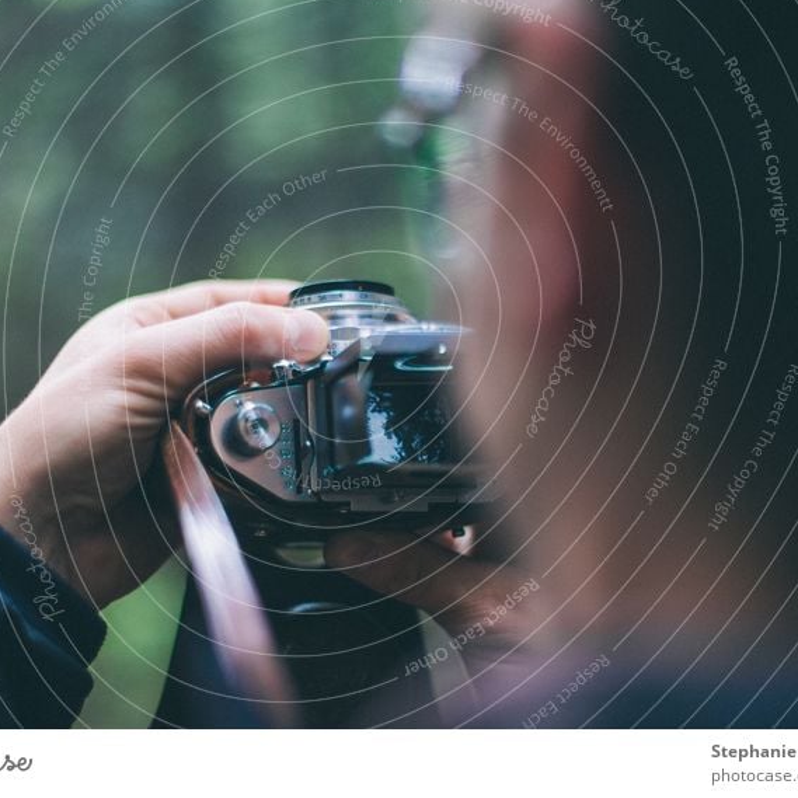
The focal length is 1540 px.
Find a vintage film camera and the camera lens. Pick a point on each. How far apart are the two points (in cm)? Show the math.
Vintage film camera: at (342, 427), depth ~ 70.3 cm
Camera lens: at (341, 288), depth ~ 73.4 cm
Gap in the image plane ~ 6.5 cm
Depth gap = 73.4 - 70.3 = 3.1 cm
Distance = sqrt(gap in the image plane**2 + depth gap**2) = sqrt(6.5**2 + 3.1**2) = 7.2 cm
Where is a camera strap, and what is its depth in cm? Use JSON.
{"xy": [227, 588], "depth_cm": 77.8}
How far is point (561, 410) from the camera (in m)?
0.78
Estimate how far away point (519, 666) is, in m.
0.78
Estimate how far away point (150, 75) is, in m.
0.80
